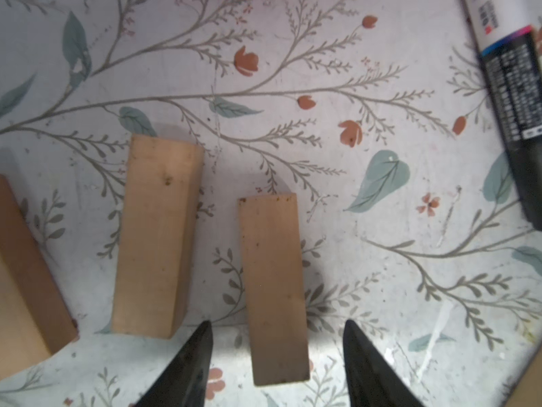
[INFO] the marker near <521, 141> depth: 9.7 centimeters
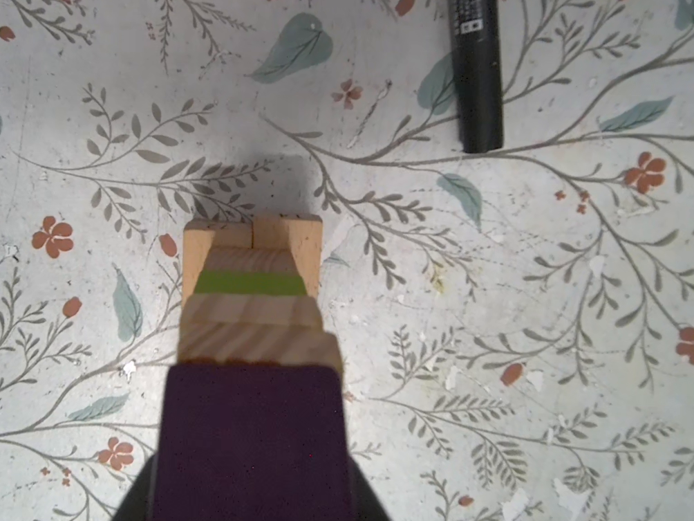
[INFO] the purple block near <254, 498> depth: 6.6 centimeters
